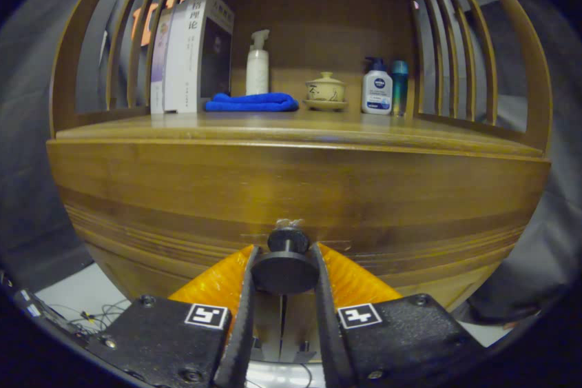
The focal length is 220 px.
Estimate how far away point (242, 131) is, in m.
0.131
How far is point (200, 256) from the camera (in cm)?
14.8
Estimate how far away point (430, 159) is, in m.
0.119
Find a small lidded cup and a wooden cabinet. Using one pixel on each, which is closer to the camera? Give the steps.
Small lidded cup: pixel (326, 91), depth ≈ 36.8 cm
Wooden cabinet: pixel (297, 200), depth ≈ 13.2 cm
Comparison: 13.2 < 36.8
Closer to the camera: wooden cabinet
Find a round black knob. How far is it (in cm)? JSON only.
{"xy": [286, 268], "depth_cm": 10.3}
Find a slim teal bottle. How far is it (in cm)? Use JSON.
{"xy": [399, 87], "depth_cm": 40.9}
